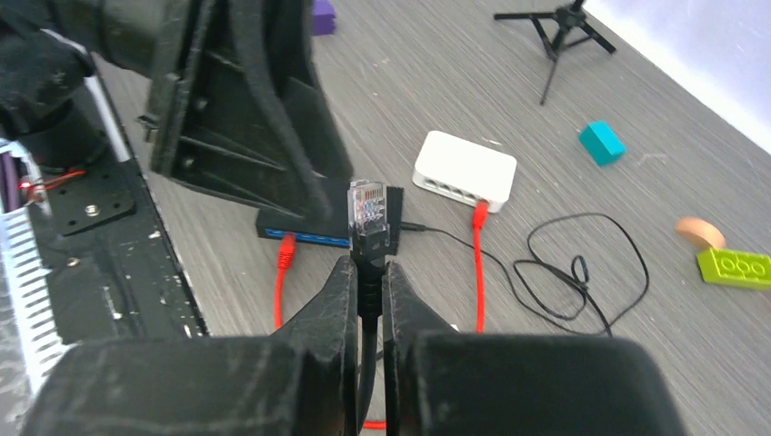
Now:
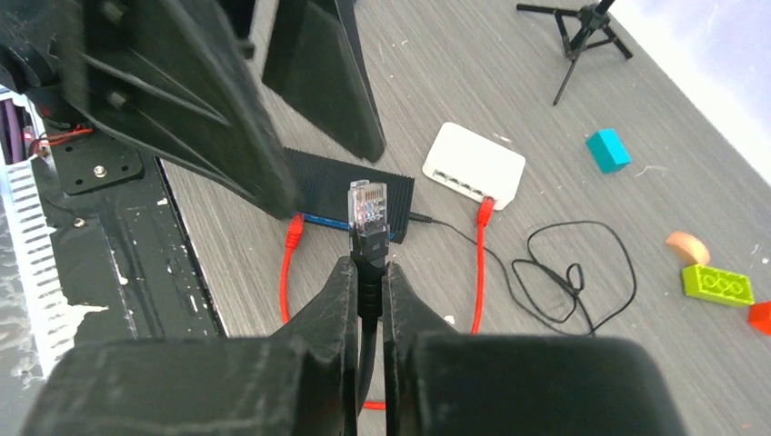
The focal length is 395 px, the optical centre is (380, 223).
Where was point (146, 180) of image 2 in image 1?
[139, 215]
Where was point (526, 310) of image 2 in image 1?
[534, 311]
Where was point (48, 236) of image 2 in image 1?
[43, 278]
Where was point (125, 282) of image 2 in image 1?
[118, 316]
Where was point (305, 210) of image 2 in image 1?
[296, 229]
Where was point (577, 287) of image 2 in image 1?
[583, 280]
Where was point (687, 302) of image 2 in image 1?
[707, 288]
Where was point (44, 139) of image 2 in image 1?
[39, 184]
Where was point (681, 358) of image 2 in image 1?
[709, 349]
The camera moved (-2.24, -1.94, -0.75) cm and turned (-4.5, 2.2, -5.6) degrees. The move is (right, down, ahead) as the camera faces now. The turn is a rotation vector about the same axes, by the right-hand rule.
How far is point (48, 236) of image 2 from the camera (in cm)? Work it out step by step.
Same point in image 1: (43, 278)
Lens distortion: small
Without the rotation = (43, 278) rotated by (4.5, -2.2, 5.6) degrees = (15, 213)
Disparity in x = 15 - 48 = -33 px
Pixels from centre = 15 - 380 = -365 px
Depth = (focal length * move right - pixels from centre * move ahead) / disparity = (395 * (-2.24) - (-365) * (-0.75)) / (-33) = (-884.8 - 273.75) / (-33) = -1158.55 / (-33) = 35.1 cm
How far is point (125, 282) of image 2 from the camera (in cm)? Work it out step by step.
Same point in image 1: (118, 316)
Lens distortion: small
Without the rotation = (118, 316) rotated by (4.5, -2.2, 5.6) degrees = (93, 259)
Disparity in x = 93 - 125 = -32 px
Pixels from centre = 93 - 380 = -287 px
Depth = (focal length * move right - pixels from centre * move ahead) / disparity = (395 * (-2.24) - (-287) * (-0.75)) / (-32) = (-884.8 - 215.25) / (-32) = -1100.05 / (-32) = 34.4 cm
